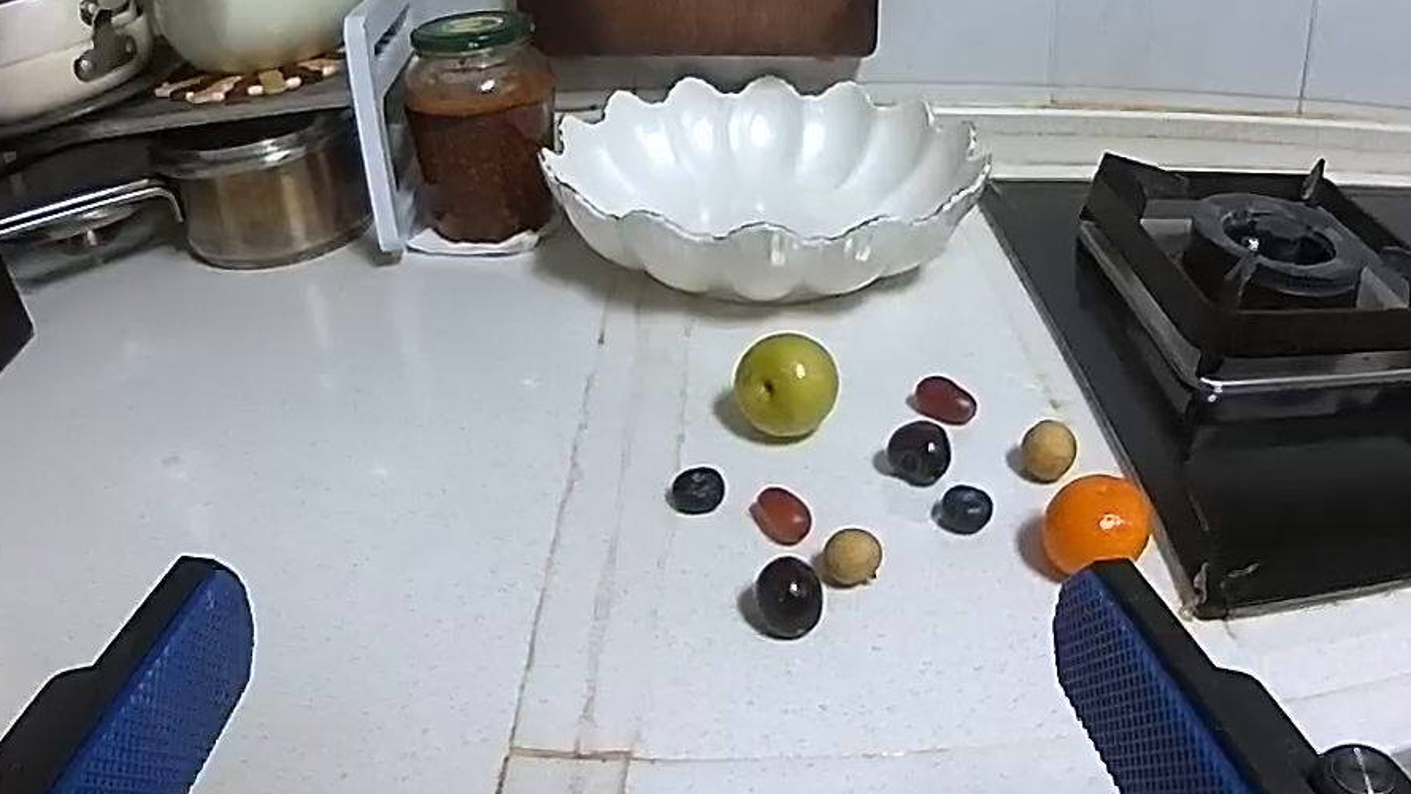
When the jar and the green apple are slid together sideways, which edge of the jar makes contact, right or left?

Right.

To swap the jar and the green apple, which way should someone at the camera slide the green apple, right or left?

Left.

